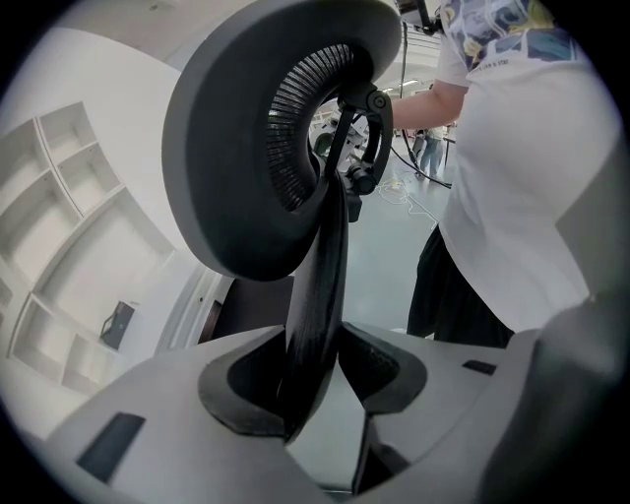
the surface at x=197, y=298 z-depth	0.54 metres
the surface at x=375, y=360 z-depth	0.06 metres
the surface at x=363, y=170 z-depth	0.26 metres
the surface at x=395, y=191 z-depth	1.94 metres
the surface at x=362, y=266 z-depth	1.25 metres
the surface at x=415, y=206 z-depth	1.61 metres
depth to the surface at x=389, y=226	1.48 metres
